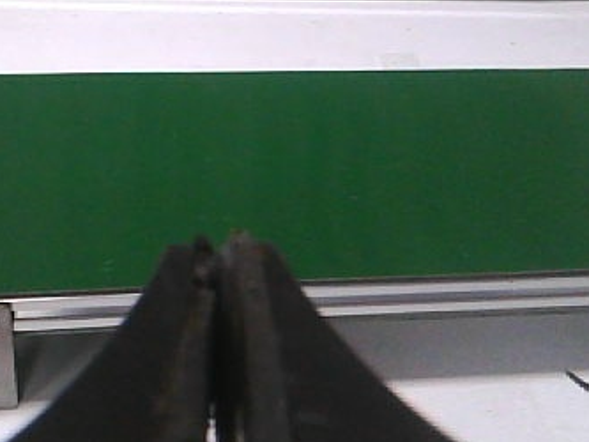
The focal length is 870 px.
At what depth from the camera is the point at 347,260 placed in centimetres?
38.3

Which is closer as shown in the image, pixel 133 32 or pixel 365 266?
pixel 365 266

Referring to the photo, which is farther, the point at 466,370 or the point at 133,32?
the point at 133,32

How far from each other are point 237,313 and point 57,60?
1.662 feet

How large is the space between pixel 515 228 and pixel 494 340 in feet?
0.231

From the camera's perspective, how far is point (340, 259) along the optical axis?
15.11 inches

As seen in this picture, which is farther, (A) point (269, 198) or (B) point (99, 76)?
(B) point (99, 76)

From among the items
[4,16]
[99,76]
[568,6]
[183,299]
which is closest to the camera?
[183,299]

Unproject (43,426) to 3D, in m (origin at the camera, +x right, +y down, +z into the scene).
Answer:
(-0.021, 0.017, 0.075)

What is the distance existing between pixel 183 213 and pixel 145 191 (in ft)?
0.071

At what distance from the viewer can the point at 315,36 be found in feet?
2.072

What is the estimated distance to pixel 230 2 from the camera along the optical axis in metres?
0.650

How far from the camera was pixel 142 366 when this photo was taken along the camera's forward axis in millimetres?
86

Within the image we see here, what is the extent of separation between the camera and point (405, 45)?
25.17 inches

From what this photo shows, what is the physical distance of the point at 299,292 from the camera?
0.103 meters

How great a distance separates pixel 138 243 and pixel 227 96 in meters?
0.115

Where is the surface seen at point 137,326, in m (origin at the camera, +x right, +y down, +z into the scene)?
(-0.017, 0.011, 0.095)

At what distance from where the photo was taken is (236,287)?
0.106 meters

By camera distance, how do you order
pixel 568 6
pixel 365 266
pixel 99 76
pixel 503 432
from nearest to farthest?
pixel 365 266 → pixel 503 432 → pixel 99 76 → pixel 568 6

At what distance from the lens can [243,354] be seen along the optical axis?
96mm

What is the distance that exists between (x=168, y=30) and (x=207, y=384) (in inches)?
21.48

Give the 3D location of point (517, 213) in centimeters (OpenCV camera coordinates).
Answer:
(10.3, -0.5, 42.0)

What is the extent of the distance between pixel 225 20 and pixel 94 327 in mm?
331
